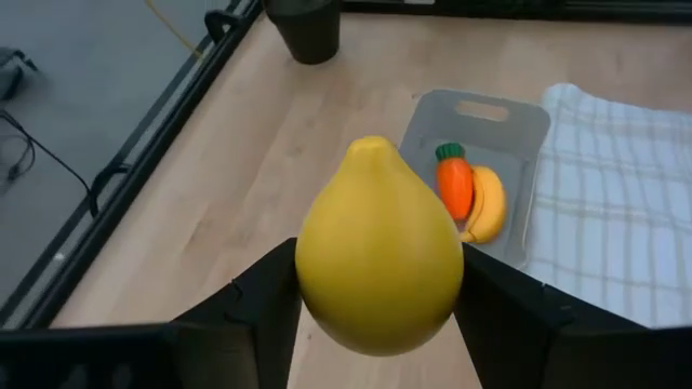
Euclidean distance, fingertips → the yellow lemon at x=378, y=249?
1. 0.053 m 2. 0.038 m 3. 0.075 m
2
